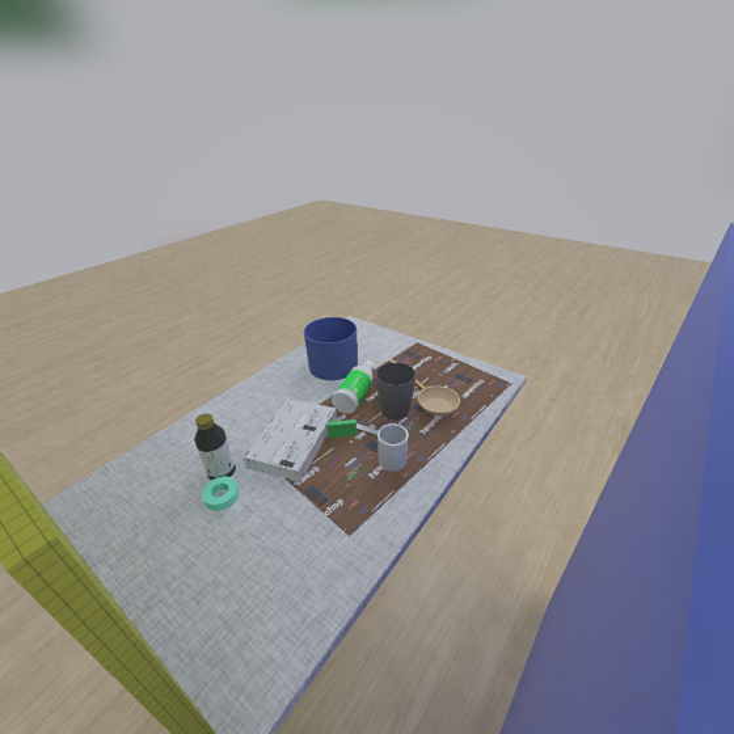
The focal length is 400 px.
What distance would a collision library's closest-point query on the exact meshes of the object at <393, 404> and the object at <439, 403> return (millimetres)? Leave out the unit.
15

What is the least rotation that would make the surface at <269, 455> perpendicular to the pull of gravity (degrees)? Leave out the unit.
1

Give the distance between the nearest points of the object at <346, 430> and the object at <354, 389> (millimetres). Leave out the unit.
52

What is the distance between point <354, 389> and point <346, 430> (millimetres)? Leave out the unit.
102

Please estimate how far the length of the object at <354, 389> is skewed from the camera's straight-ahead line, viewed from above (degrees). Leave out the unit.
23

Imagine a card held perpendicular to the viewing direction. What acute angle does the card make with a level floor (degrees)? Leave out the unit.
55

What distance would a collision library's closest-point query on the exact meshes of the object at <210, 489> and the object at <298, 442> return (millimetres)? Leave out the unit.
40

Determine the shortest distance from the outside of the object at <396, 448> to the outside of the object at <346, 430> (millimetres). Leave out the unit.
74

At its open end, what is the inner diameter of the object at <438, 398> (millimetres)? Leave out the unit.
90

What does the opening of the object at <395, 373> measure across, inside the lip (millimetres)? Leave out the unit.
84

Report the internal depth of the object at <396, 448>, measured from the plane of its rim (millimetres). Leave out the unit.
66

